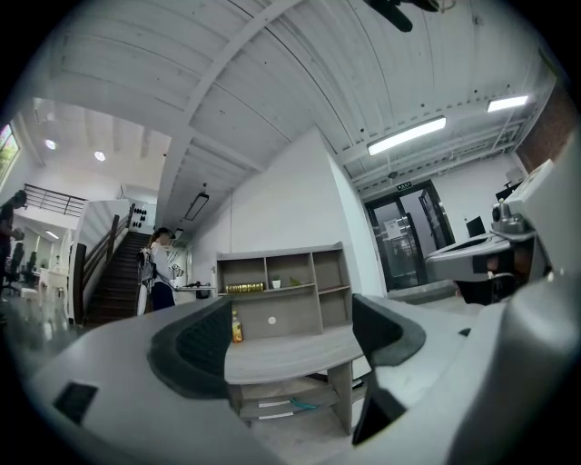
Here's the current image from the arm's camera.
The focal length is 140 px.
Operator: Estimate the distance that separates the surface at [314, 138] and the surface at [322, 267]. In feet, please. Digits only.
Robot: 4.9
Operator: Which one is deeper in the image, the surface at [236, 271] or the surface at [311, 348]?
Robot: surface at [236, 271]
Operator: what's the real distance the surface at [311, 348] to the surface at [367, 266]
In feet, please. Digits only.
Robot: 3.4
